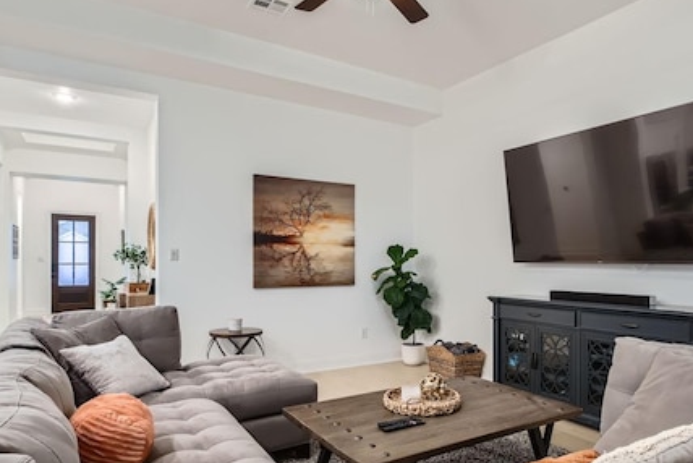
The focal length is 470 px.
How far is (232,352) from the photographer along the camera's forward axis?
14.9 feet

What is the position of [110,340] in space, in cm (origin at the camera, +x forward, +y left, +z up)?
(288, 135, -65)

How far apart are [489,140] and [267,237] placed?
2.38 m

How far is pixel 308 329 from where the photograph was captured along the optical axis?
491 cm

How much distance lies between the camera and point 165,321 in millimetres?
3164

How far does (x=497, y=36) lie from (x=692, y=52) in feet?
4.68

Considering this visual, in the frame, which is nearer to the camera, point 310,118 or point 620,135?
point 620,135

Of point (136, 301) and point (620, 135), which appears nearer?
point (620, 135)

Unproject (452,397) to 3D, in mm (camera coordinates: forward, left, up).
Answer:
(2281, -541, -844)

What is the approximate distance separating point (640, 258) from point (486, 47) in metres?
2.18

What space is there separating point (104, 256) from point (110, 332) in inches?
323

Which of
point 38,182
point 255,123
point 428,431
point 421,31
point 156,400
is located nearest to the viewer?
point 428,431

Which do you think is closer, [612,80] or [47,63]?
[612,80]

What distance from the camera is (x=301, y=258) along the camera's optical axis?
491cm

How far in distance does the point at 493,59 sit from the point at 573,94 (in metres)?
0.89

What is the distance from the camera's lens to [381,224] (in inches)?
212

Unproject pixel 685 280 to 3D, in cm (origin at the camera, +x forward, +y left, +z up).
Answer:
(287, -227, -33)

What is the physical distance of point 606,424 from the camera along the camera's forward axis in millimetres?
1694

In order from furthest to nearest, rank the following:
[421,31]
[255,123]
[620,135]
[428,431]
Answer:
[255,123] → [421,31] → [620,135] → [428,431]

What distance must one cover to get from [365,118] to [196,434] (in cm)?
399

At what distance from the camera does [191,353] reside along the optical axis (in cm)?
438

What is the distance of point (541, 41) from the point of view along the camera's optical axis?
152 inches

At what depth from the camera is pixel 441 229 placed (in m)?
5.13
